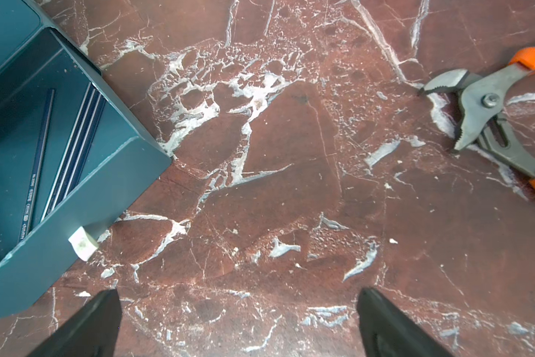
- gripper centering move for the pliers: Right: 8in and up: 2in.
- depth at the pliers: 8in.
